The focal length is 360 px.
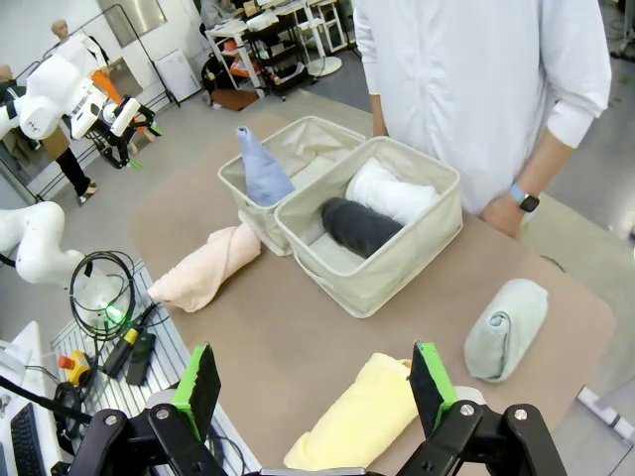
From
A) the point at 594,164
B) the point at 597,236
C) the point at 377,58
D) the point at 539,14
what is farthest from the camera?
the point at 594,164

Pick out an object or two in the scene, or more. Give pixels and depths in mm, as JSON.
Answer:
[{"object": "yellow roll", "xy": [362, 416], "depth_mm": 441}]

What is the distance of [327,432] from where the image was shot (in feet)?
1.430

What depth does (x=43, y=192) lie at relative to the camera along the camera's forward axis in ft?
10.957

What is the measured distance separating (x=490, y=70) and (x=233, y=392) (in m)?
0.691

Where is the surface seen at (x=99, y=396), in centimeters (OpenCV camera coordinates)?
(-60.8, 41.5, 81.6)

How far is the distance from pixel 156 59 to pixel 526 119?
4.260m

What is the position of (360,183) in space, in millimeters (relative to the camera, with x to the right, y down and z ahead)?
(85, -126, 704)

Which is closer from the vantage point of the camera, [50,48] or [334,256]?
[334,256]

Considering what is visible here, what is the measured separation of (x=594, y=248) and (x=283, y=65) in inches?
115.73

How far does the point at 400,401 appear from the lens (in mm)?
447

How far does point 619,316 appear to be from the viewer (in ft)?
3.970

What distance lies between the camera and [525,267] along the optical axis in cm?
57.7

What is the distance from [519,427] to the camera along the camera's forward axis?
82mm

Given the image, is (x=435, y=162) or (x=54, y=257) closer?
(x=435, y=162)

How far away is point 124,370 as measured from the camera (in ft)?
2.787

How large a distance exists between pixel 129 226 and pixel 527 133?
1055 mm

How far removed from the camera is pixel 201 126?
3.253 metres
